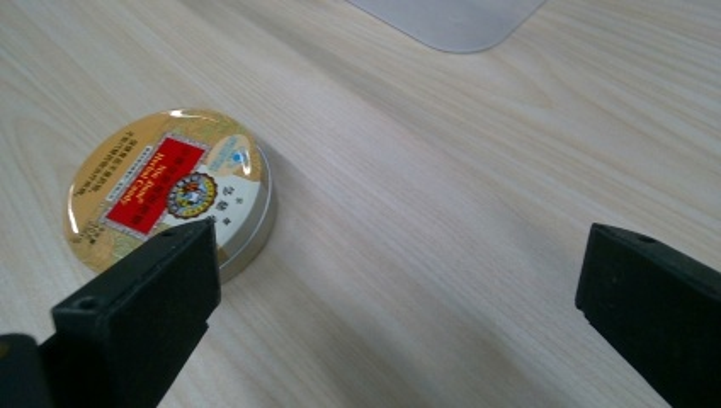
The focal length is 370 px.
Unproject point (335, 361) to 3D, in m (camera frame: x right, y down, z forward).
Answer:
(-0.008, 0.053, 0.123)

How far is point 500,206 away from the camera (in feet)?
0.479

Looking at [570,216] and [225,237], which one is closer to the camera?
[225,237]

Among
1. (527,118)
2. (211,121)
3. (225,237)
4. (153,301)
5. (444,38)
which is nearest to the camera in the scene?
(153,301)

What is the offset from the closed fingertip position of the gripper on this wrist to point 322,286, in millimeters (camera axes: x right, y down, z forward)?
(-23, 24, 22)

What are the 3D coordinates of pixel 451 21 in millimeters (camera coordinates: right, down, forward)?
(49, -97, 196)

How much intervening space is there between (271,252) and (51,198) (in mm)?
101

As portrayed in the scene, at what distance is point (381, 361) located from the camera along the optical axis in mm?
122

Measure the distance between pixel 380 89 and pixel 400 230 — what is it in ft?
0.240

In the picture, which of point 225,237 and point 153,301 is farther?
point 225,237

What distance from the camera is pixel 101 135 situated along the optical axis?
171 millimetres

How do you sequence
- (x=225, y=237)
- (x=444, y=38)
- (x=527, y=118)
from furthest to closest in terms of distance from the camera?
(x=444, y=38) → (x=527, y=118) → (x=225, y=237)

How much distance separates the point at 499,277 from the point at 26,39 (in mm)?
273

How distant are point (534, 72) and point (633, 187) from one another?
6.9 cm

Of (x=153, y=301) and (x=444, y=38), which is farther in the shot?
(x=444, y=38)

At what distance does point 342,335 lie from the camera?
127mm

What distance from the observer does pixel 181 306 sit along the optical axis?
2.74 inches

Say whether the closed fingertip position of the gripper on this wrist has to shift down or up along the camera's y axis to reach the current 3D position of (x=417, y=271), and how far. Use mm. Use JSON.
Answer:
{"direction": "down", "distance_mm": 18}

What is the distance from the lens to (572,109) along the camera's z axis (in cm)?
16.6

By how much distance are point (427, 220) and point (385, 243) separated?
0.064ft

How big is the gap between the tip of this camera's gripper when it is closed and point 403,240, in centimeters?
3.1

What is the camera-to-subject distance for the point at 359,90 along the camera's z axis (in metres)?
0.177

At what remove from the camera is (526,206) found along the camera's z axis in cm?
14.6

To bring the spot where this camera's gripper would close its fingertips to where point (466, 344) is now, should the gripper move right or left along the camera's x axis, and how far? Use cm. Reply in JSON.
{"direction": "right", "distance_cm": 2.7}

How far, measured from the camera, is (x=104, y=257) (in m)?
0.118

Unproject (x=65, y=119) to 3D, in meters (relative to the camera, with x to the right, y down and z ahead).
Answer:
(-0.142, -0.040, 0.177)

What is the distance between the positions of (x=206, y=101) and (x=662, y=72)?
218 mm
